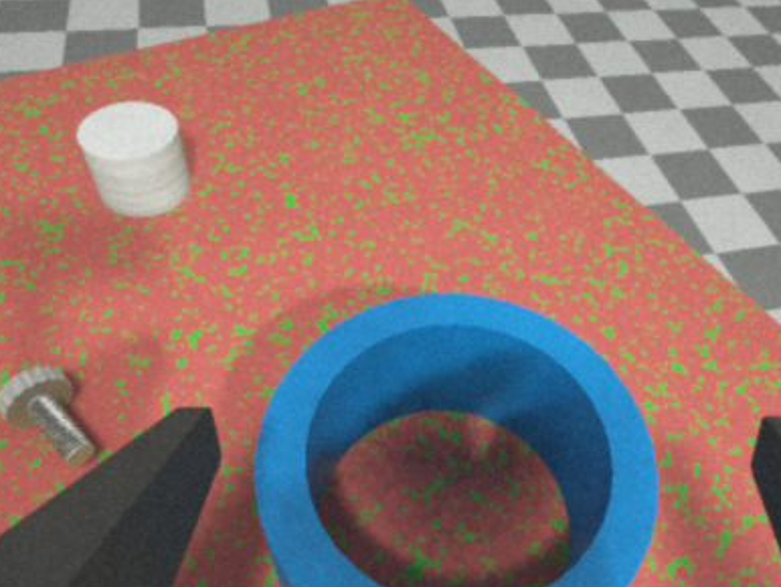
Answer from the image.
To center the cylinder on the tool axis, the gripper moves 12.8cm left and 0.3cm up.
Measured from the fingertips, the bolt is 15.2cm away.
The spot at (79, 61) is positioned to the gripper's left.
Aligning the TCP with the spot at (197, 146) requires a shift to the left.
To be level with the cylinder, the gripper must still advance 14.7cm.
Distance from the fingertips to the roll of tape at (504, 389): 9.5cm.
